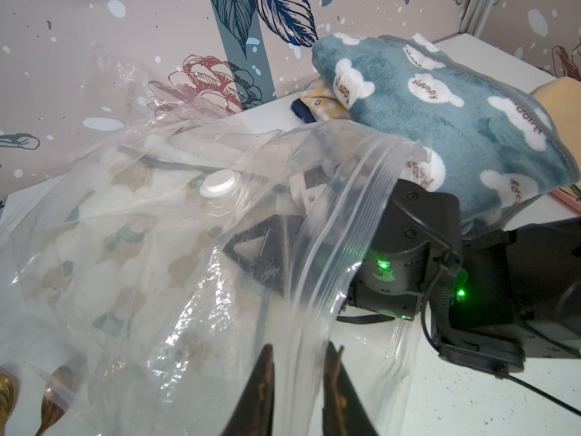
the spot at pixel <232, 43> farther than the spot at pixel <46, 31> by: 112 millimetres
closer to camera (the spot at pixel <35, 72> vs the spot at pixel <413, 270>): the spot at pixel <413, 270>
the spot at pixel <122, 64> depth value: 451 millimetres
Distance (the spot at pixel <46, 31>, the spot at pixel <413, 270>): 603 millimetres
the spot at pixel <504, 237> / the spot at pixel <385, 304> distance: 94 millimetres
